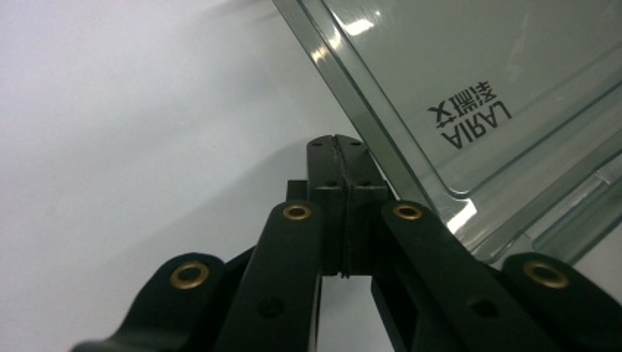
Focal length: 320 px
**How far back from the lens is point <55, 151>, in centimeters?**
9.9 centimeters

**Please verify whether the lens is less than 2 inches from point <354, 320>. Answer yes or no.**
no

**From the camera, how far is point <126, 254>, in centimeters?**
9.5 centimeters

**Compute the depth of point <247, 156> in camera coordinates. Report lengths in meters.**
0.109 meters

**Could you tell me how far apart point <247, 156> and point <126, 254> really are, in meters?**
0.047 meters

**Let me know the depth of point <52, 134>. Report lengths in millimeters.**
100 millimeters

